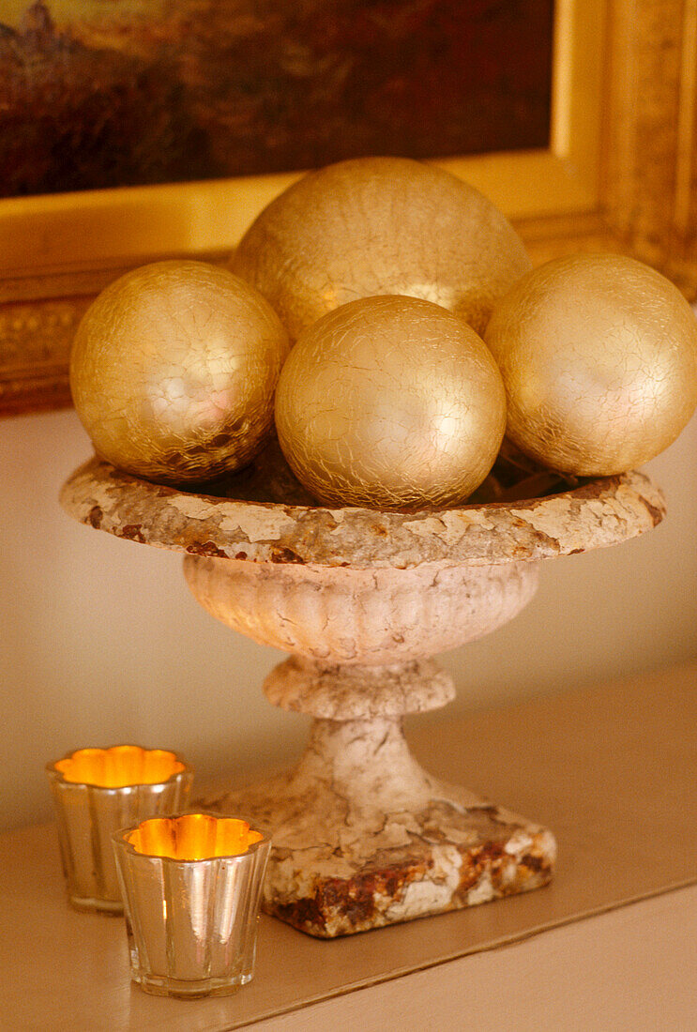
- Teleop here, how wide is the stone urn so I can set the jaws?
- About 23.1 centimeters.
- What's the span of the gold sphere at pixel (379, 243) along its longest direction?
- About 12.2 centimeters.
- 3 centimeters wide hole, the glass votive holder at pixel (191, 902) pass or not
Write 1 for yes and 0 for no.
- 0
